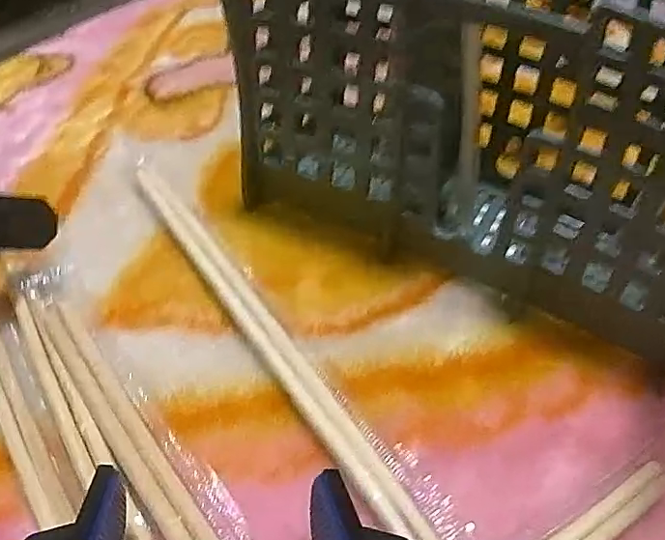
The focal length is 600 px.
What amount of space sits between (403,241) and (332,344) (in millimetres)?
48

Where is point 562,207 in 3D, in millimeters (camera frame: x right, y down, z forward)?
(68, -19, 165)

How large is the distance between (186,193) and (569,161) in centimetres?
15.1

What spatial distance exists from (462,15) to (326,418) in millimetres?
115

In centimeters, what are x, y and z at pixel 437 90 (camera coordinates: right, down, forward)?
(3.2, -5.3, 16.8)

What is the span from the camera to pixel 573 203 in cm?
16.3

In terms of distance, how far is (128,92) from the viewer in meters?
0.312

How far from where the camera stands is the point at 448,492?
0.147 m

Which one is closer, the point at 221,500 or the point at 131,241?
the point at 221,500

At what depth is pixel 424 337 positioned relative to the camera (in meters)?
0.185

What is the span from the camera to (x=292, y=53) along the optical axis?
0.182m

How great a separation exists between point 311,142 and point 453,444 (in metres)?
0.109

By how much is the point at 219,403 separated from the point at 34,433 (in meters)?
0.055

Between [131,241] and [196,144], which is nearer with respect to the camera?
[131,241]

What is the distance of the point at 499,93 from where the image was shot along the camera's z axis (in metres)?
0.212

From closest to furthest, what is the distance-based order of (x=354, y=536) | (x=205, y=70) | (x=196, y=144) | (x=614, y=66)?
(x=354, y=536) → (x=614, y=66) → (x=196, y=144) → (x=205, y=70)

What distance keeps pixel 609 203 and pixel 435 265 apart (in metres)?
0.069

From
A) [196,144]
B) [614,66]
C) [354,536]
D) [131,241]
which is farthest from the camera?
[196,144]

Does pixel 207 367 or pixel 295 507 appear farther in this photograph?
pixel 207 367

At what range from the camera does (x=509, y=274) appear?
0.190 metres

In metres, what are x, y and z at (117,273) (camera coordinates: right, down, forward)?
(-0.076, 0.001, 0.202)

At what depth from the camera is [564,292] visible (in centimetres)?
18.3

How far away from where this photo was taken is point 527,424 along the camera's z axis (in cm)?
16.3
